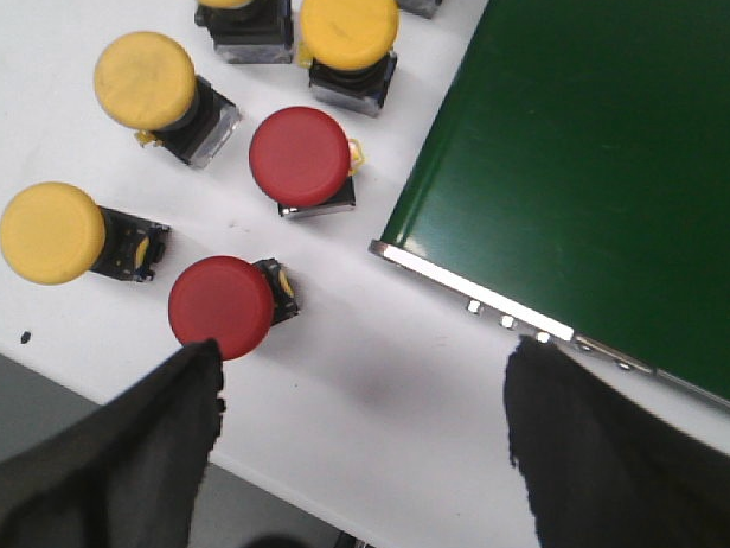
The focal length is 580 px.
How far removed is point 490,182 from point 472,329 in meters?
0.092

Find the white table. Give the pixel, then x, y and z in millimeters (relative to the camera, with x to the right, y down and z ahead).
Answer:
(377, 380), at (6, 52, 286)

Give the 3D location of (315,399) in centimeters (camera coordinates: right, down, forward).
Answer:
(-2.4, 6.1, 28.6)

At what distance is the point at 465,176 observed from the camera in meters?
0.218

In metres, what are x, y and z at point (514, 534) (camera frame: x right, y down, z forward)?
(0.071, 0.123, 0.283)

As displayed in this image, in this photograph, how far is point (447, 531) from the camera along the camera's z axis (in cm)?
28.4

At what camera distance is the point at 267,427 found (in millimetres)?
286

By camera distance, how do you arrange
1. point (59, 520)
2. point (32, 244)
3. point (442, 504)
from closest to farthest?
point (59, 520)
point (32, 244)
point (442, 504)

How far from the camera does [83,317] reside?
28.9cm

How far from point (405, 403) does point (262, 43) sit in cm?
18.3

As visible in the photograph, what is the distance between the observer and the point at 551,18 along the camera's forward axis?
220 millimetres

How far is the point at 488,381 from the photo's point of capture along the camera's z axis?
0.937 ft

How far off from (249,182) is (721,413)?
25.5 centimetres

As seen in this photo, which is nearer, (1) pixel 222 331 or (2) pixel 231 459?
(1) pixel 222 331

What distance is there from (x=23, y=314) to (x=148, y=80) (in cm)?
14.6

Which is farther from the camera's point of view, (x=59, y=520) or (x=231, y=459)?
(x=231, y=459)

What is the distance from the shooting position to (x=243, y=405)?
287mm

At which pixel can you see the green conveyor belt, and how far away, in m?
[602,153], 0.218 m

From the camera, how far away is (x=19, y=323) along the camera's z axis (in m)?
0.289
